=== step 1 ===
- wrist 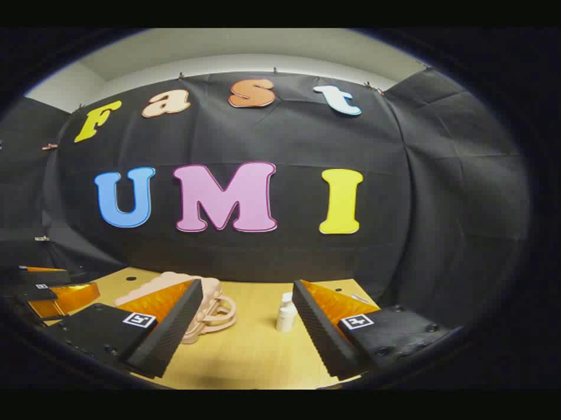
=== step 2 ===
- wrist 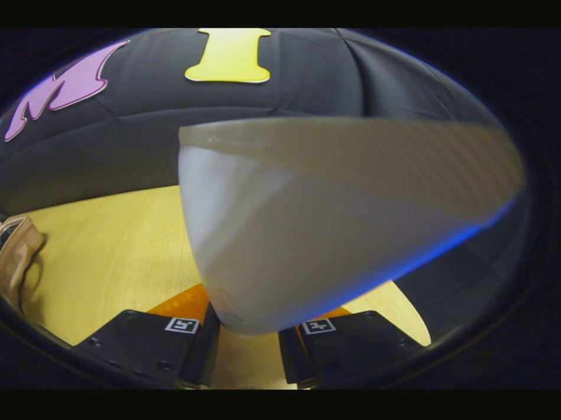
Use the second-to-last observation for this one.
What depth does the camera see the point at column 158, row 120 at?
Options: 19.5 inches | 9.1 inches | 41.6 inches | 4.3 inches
19.5 inches
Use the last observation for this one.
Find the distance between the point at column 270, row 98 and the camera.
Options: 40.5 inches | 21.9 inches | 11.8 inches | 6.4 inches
11.8 inches
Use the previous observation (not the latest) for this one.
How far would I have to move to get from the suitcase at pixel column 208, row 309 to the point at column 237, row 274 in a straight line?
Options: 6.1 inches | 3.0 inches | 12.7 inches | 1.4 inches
12.7 inches
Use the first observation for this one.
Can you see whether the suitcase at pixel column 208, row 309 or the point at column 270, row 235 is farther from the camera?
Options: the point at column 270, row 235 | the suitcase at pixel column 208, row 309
the point at column 270, row 235
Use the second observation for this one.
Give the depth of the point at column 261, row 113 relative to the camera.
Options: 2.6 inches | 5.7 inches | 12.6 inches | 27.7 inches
12.6 inches
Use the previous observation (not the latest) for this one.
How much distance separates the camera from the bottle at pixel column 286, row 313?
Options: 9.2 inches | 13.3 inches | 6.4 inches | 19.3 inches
13.3 inches
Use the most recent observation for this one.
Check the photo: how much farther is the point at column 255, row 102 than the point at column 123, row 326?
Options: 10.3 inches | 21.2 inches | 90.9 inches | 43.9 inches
10.3 inches
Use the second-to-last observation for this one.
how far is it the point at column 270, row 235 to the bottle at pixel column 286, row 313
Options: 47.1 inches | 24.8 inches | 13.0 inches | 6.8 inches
13.0 inches
